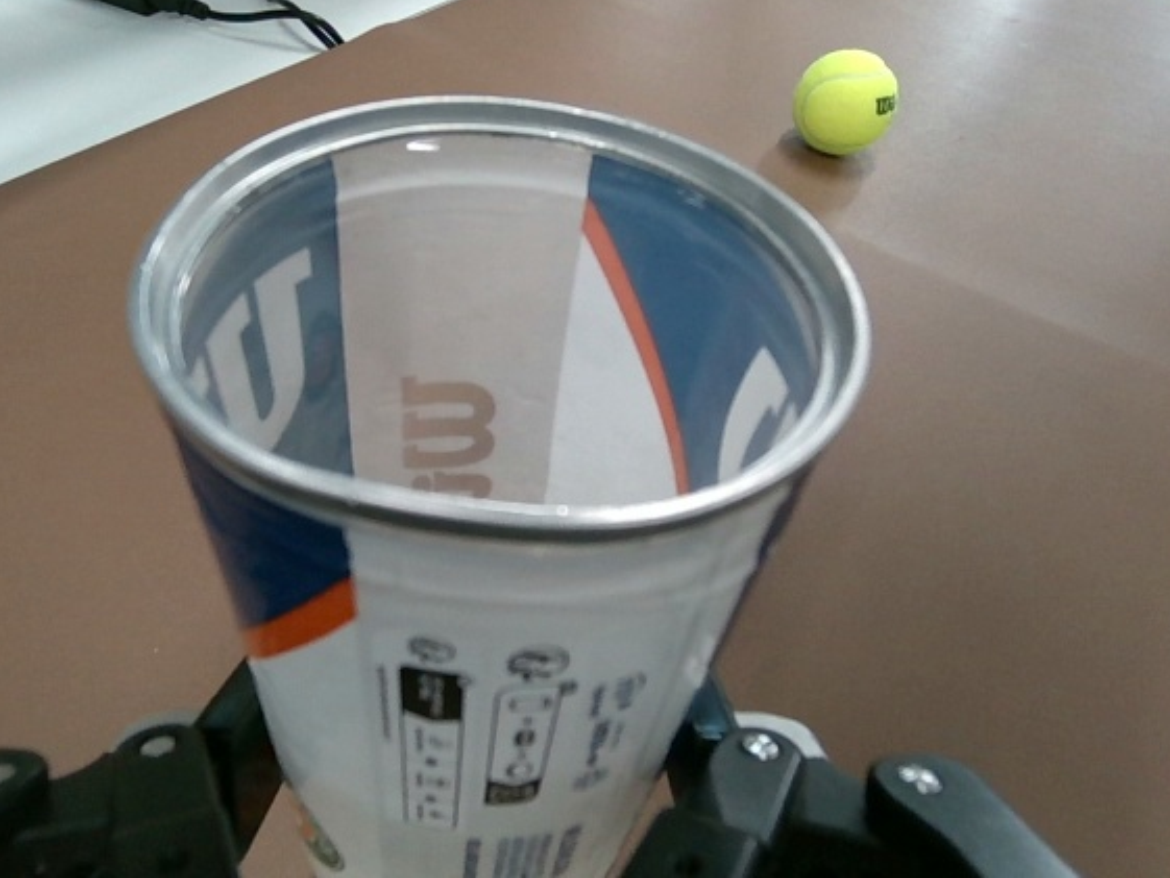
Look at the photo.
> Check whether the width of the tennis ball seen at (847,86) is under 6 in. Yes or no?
Yes
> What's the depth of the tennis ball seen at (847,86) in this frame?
20.6 in.
